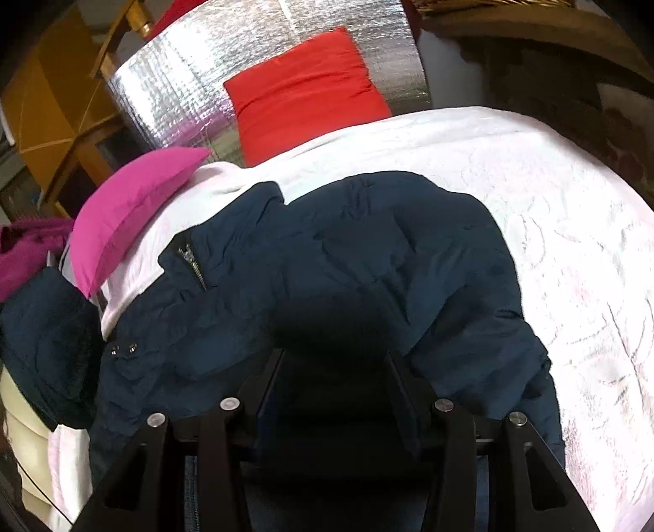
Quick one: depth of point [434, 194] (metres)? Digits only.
0.186
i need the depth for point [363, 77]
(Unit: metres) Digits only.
0.528
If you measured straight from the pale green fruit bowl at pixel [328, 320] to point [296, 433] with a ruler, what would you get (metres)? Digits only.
Not in this picture.
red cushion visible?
Yes.
